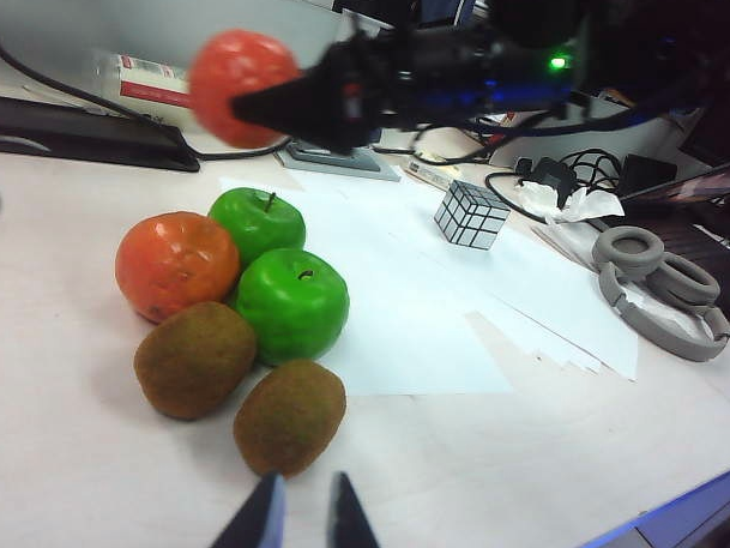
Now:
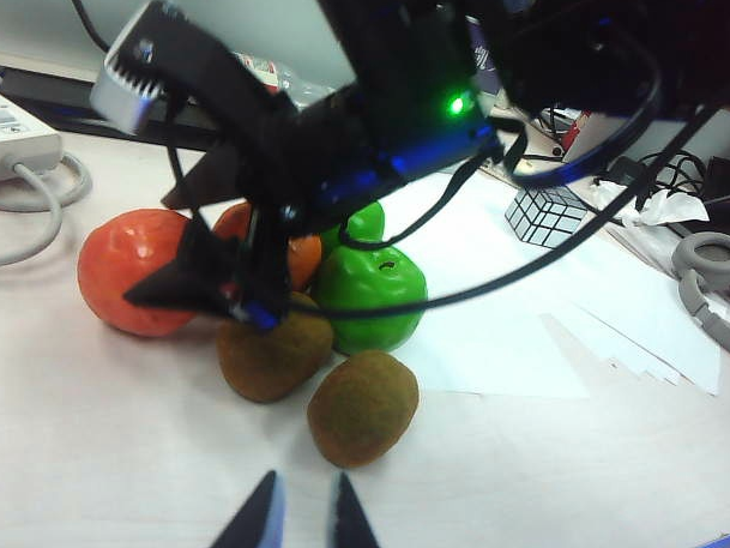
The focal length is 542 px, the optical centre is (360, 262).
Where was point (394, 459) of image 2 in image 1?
[325, 467]
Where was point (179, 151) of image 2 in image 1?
[97, 165]
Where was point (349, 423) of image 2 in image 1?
[274, 435]
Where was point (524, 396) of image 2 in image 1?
[453, 394]
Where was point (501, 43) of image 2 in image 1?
moved
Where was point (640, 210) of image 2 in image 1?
[562, 208]
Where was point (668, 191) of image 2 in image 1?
[587, 188]
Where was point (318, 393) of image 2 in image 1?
[243, 408]
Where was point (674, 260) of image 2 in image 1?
[594, 254]
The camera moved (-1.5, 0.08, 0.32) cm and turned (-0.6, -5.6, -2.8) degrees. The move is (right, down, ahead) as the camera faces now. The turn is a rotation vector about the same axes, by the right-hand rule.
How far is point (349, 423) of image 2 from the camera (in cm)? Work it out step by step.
In image 1: (274, 435)
Lens distortion: small
Corrected for the turn = (274, 435) rotated by (0.6, 5.6, 2.8) degrees = (320, 424)
Parallax in x = 320 - 349 = -29 px
Pixels from centre = 320 - 360 = -40 px
Depth = (focal length * move right - pixels from centre * move ahead) / parallax = (542 * (-1.5) - (-40) * 0.32) / (-29) = (-813 - (-12.8)) / (-29) = -800.2 / (-29) = 27.6 cm
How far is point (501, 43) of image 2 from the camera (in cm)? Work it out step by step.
In image 1: it moved, so can't triangulate
Depth ~ 21.3 cm
